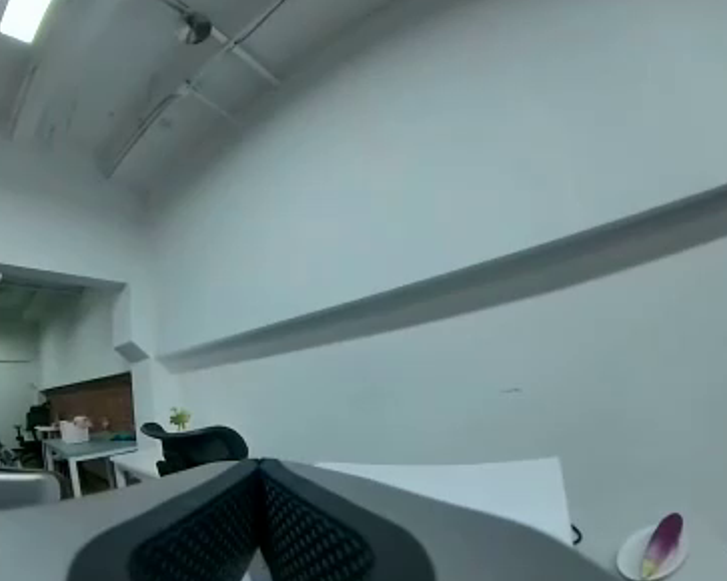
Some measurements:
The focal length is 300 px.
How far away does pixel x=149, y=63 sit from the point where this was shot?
4.6 ft.
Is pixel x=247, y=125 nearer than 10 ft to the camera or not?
Yes.
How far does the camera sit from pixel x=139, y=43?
4.1 ft.
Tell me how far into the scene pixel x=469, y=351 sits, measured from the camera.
4.2 ft.
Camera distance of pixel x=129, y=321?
6.1 ft.
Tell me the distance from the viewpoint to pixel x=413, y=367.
4.4 ft.
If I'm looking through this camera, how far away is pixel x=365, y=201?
4.6 ft.
